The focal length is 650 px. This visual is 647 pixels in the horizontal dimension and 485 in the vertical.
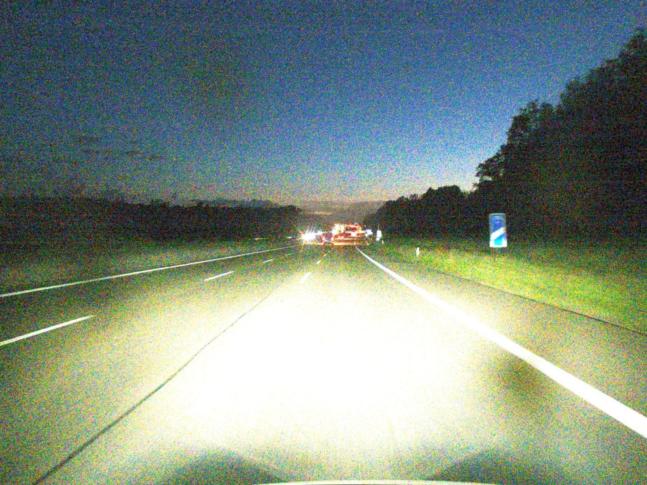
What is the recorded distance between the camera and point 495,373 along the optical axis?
7567 mm

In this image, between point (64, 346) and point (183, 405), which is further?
point (64, 346)

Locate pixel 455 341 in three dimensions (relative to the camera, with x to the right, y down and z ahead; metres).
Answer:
(2.04, 1.46, 10.04)

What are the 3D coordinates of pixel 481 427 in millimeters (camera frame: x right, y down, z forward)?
(1314, 1461, 5375)

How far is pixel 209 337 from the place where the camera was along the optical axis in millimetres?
10110

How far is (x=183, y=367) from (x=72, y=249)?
1863 cm

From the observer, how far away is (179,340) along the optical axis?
981 centimetres

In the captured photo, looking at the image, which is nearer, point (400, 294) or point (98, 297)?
point (98, 297)

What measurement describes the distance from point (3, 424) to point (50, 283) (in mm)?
17053

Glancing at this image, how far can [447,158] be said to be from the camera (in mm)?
30661

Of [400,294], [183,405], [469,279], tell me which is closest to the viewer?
[183,405]

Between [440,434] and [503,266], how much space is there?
19455 mm

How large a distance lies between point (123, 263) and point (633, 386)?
2602 centimetres

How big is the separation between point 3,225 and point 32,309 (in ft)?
198

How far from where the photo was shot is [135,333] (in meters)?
10.6

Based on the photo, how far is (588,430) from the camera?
5.34m

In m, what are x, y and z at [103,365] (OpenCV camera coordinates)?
(-2.61, 1.39, 7.89)

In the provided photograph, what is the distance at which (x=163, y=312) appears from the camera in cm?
1360

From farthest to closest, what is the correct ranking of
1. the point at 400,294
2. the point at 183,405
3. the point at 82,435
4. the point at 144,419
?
the point at 400,294
the point at 183,405
the point at 144,419
the point at 82,435

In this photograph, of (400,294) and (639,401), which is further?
(400,294)

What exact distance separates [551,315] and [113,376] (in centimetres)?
956

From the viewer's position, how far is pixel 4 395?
20.9 feet

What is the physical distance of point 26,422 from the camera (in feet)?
18.0
